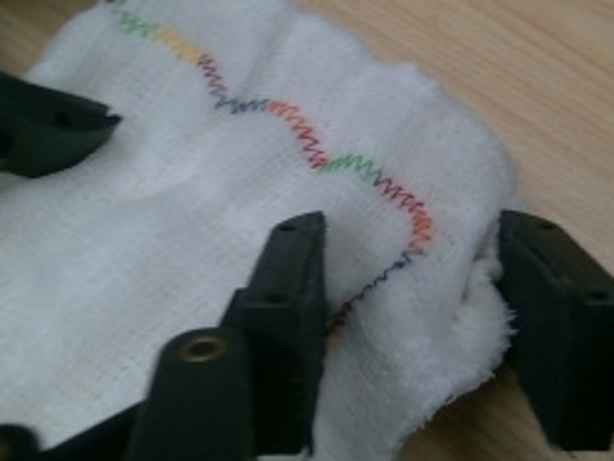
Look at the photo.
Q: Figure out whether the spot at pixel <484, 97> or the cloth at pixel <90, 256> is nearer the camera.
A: the cloth at pixel <90, 256>
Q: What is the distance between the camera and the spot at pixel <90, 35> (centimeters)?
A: ~11.3 centimeters
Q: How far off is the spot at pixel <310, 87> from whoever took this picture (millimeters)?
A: ~109 millimeters
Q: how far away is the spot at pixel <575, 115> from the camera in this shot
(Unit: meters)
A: ~0.122 meters
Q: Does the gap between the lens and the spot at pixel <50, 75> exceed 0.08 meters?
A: yes
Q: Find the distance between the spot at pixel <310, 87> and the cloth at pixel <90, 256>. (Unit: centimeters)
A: ~5.1 centimeters
